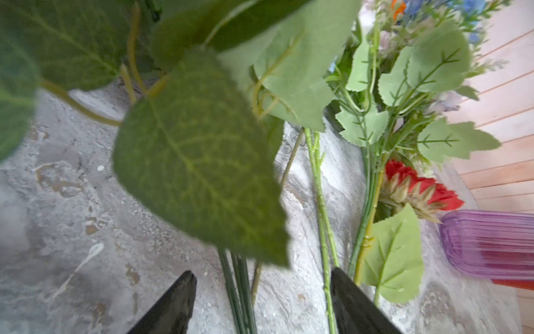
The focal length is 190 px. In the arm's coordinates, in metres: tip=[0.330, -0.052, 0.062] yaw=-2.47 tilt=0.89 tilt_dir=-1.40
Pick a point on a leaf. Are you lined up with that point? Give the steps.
Leaf: at (392, 270)
Where the gripper would land, going straight down: (227, 267)
Gap right in the picture ~ 0.178 m
Gap up in the picture ~ -0.016 m
Picture right, in the arm's axes = (cos(yaw), sin(yaw)) = (cos(-2.47), sin(-2.47)) = (-0.783, -0.622)
Picture up, in the arm's axes = (-sin(yaw), cos(yaw)) = (0.622, -0.783)
Move = gap right * picture right + gap up * picture up = 0.178 * (-0.783, -0.622) + (-0.016) * (0.622, -0.783) = (-0.149, -0.098) m
Target = tip + move = (0.330, -0.052) + (-0.149, -0.098) = (0.181, -0.150) m
Distance to move = sqrt((-0.149)**2 + (-0.098)**2) = 0.178 m
Lined up (within 0.02 m)? 0.178 >= 0.02, so no
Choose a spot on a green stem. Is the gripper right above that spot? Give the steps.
Green stem: at (286, 172)
Where the gripper would land, going straight down: (227, 267)
Gap right in the picture ~ 0.059 m
Gap up in the picture ~ 0.074 m
Picture right, in the arm's axes = (cos(yaw), sin(yaw)) = (cos(-2.47), sin(-2.47)) = (-0.783, -0.622)
Picture up, in the arm's axes = (-sin(yaw), cos(yaw)) = (0.622, -0.783)
Move = gap right * picture right + gap up * picture up = 0.059 * (-0.783, -0.622) + 0.074 * (0.622, -0.783) = (0.000, -0.095) m
Target = tip + move = (0.330, -0.052) + (0.000, -0.095) = (0.330, -0.147) m
Distance to move = sqrt(0.000**2 + (-0.095)**2) = 0.095 m
Lined up (within 0.02 m)? 0.095 >= 0.02, so no
